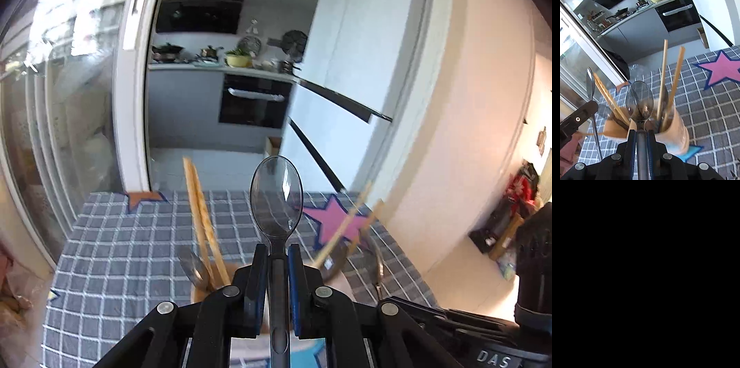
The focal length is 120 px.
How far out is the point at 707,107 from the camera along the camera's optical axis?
0.303m

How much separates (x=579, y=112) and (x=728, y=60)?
486 mm

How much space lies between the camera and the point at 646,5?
63.99 inches

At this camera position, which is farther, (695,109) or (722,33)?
(722,33)

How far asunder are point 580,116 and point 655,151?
105mm

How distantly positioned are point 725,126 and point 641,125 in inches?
8.99

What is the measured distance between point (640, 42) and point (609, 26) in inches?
28.84

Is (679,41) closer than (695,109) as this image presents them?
No

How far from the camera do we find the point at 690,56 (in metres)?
1.503

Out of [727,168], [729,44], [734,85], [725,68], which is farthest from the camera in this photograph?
[729,44]

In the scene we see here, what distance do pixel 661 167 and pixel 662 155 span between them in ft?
0.036

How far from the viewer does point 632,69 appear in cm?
116.6

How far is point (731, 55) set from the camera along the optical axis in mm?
385

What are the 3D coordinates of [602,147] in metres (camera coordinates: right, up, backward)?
(-0.177, -0.211, -0.382)

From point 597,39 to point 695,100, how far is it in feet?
6.753

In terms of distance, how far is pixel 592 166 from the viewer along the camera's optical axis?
64mm

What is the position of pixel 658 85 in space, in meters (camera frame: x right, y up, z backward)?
(0.033, 0.019, -0.475)

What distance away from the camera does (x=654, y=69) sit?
1.683 meters

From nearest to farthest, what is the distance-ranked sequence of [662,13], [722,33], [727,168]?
[727,168] → [722,33] → [662,13]

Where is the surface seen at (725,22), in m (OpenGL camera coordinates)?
(0.382, 0.349, -0.437)

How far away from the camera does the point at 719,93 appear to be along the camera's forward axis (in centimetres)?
31.2

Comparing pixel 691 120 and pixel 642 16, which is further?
pixel 642 16

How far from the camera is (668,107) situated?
20.0cm
